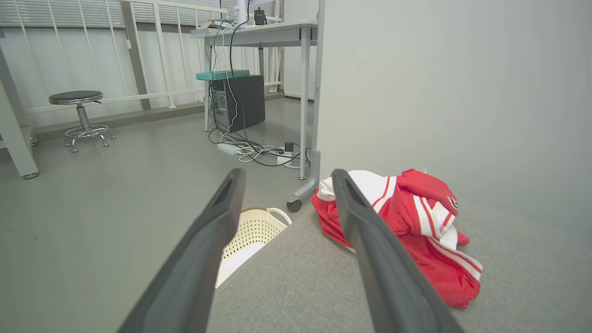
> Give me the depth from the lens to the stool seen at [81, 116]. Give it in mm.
1559 mm.
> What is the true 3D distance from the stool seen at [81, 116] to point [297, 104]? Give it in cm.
That's roughly 214.1 cm.
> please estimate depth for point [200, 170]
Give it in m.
Somewhere near 1.362 m.
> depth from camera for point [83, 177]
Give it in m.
Maybe 1.291 m.
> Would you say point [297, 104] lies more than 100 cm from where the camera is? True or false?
true
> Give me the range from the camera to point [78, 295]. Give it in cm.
About 65.3 cm.
